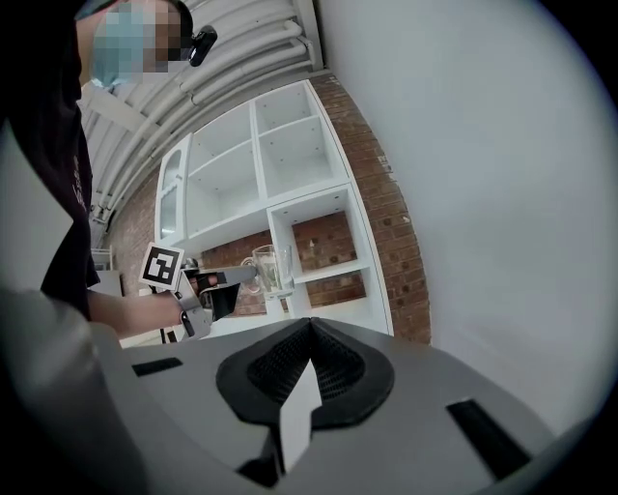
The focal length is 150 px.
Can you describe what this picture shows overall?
A fisheye view from a gripper shows a masked person in a dark top using a hand-held gripping device near a clear glass mug, with a white shelving unit, brick and white pipes behind.

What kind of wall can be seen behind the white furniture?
The wall behind the white furniture is made of reddish-brown brick.

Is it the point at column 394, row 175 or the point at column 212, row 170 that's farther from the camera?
Farther: the point at column 394, row 175

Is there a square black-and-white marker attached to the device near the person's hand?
Yes, a square black-and-white marker is attached to it.

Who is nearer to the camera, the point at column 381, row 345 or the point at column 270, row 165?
That would be the point at column 381, row 345.

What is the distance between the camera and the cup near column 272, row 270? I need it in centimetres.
Roughly 26.8 centimetres.

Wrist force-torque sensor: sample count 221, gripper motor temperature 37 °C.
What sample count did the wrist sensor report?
221 samples

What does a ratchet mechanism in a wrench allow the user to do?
It lets the user keep turning a fastener in one direction without lifting the wrench off to reset it.

